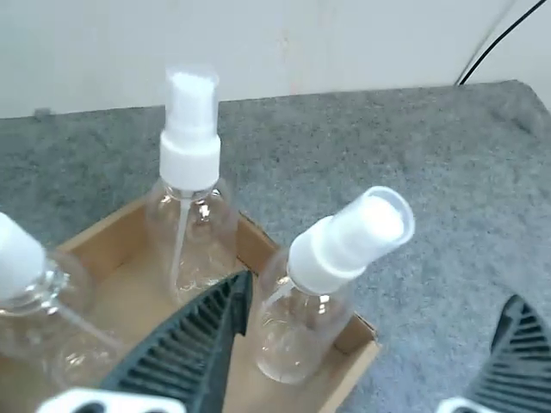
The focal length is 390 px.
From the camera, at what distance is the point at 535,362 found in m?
0.086

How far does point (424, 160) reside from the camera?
332 mm

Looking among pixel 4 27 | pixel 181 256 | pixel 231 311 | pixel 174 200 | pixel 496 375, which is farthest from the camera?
pixel 4 27

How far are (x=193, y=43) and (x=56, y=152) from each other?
130 mm

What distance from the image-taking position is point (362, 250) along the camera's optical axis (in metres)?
0.110

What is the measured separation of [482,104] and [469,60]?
45 millimetres

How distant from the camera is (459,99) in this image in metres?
0.390

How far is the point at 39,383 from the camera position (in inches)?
7.77

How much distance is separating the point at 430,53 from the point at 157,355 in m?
0.370

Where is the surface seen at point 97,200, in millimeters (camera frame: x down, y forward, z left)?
(-5, 268, 129)

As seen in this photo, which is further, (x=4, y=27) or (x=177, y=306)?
(x=4, y=27)

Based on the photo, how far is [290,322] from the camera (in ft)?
0.527

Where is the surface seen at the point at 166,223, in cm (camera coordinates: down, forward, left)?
(0.7, 17.1, 5.2)

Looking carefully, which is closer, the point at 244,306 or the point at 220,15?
the point at 244,306

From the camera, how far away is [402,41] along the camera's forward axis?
1.132ft

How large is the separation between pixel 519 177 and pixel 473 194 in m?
0.053

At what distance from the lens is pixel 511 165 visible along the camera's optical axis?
0.341m
